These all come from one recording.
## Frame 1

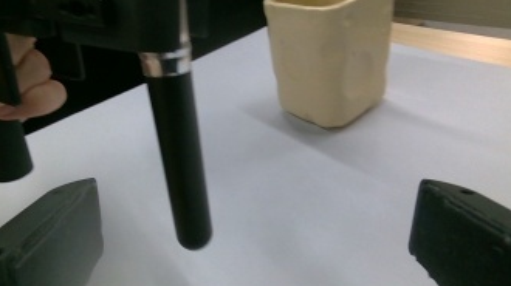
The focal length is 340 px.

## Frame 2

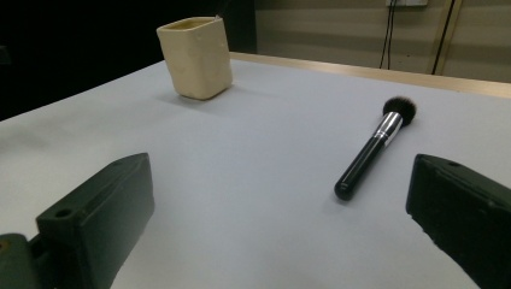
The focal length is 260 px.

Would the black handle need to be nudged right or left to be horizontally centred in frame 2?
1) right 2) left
2) left
